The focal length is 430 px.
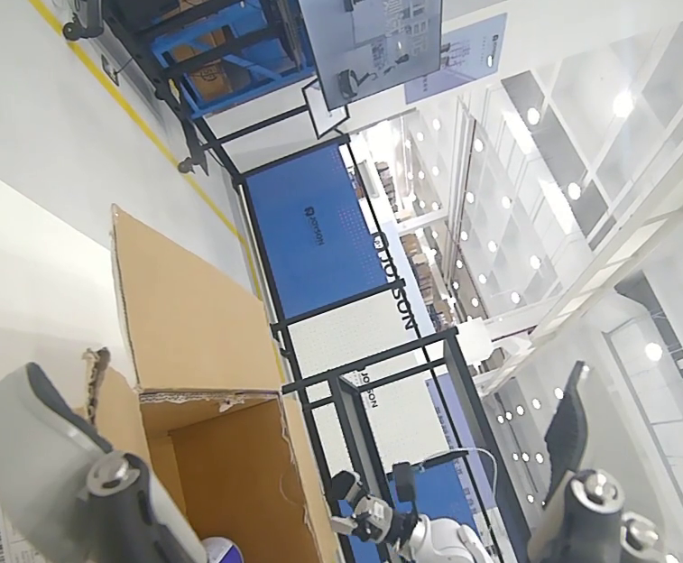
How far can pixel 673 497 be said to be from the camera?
173.52 inches

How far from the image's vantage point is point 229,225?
3.573m

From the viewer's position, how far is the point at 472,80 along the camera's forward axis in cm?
399.5

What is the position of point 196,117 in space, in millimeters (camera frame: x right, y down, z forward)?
(-1043, -1169, 3338)

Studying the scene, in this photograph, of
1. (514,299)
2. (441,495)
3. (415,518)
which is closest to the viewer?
(415,518)

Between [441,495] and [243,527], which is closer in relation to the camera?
[243,527]

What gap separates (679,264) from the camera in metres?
4.666

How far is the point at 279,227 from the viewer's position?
12.878ft

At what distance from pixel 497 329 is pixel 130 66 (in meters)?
4.472

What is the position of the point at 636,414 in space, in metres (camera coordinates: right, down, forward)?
(3.642, 1.603, 4.890)

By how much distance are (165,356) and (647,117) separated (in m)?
5.522

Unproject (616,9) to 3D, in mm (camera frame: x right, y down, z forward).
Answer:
(2337, -2323, 3764)

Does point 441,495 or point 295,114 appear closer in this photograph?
point 441,495

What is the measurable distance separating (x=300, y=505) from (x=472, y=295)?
5.104 m

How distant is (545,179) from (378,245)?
7.912 ft

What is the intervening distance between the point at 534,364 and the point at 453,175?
268.0 cm

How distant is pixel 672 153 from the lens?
14.167 feet

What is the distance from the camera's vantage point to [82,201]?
5.775ft

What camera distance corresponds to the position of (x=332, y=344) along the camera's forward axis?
3.442 metres

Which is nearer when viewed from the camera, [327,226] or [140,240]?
[140,240]

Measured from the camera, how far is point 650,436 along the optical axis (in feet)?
15.452

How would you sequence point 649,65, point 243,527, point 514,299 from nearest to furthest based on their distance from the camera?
point 243,527 → point 649,65 → point 514,299

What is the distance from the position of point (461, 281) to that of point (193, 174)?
338.3 cm
